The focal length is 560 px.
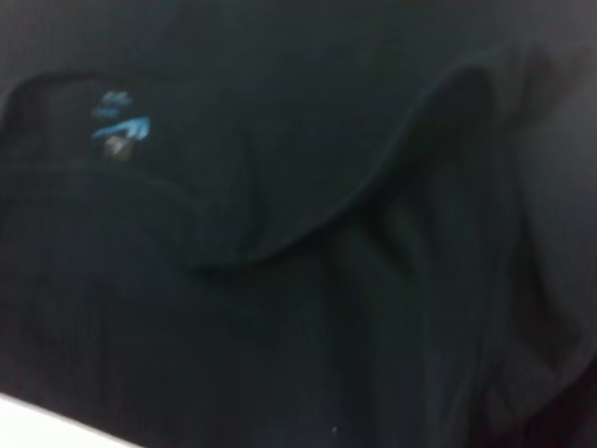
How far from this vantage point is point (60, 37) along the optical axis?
0.398m

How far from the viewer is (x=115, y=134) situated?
1.127 ft

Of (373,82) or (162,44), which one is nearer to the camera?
(373,82)

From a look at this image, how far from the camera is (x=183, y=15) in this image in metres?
0.359

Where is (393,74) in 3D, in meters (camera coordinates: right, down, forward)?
(0.046, -0.079, 0.297)

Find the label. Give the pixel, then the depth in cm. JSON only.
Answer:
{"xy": [122, 126], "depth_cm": 34.4}

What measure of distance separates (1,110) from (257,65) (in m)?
0.188

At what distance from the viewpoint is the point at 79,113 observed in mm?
360

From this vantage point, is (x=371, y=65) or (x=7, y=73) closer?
(x=371, y=65)

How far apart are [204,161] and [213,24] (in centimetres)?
9.1

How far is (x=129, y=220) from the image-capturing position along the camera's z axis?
317 mm

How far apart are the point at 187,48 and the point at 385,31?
0.411 ft

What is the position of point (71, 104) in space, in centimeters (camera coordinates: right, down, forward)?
(-14.9, -7.8, 36.6)

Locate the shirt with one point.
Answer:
(326, 281)

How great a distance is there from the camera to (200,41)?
34.6cm

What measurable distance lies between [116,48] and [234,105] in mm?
108

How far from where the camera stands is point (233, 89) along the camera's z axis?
327 millimetres

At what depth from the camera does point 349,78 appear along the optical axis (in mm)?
305

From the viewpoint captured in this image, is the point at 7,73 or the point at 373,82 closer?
the point at 373,82
